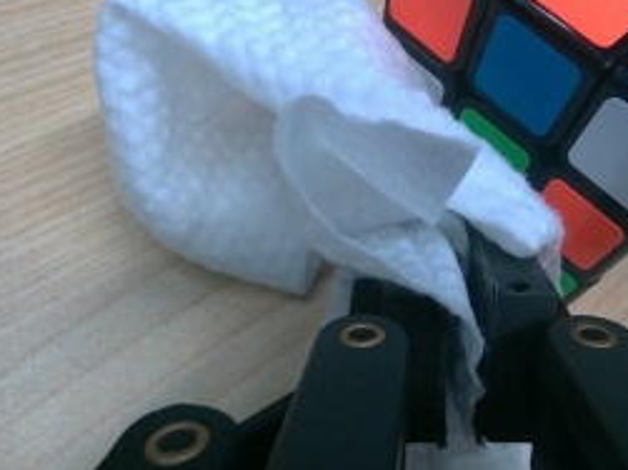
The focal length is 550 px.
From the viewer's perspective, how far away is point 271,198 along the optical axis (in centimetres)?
8.3

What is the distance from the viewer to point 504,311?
70mm

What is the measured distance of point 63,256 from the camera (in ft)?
0.36

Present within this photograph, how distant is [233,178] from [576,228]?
51mm

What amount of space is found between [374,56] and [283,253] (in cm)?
3.3

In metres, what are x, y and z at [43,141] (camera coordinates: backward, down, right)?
(-0.120, -0.019, -0.055)

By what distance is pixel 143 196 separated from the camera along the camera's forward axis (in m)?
0.09

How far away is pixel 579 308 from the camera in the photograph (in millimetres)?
110

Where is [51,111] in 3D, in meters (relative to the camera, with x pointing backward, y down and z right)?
(-0.124, -0.026, -0.055)

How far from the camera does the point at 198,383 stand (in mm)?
100

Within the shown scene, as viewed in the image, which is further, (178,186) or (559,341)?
(178,186)

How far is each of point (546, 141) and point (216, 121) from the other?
0.05m

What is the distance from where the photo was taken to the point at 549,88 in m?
0.07

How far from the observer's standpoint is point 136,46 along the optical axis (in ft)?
0.27

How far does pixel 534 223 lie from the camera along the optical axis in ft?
0.25

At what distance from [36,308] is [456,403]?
0.249ft

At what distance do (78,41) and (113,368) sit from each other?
77 millimetres

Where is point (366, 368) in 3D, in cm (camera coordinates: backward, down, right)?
(-6.3, 1.6, 0.6)
